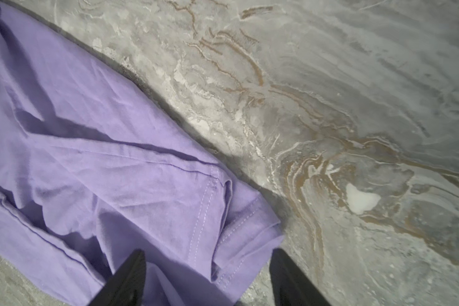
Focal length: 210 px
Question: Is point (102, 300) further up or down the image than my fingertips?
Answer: Down.

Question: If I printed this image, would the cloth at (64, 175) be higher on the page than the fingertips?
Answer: Yes.

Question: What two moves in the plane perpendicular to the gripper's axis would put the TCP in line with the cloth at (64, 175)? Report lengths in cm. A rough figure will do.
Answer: Left 16 cm; down 4 cm.

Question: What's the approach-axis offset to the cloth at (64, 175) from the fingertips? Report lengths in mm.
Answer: 126 mm.

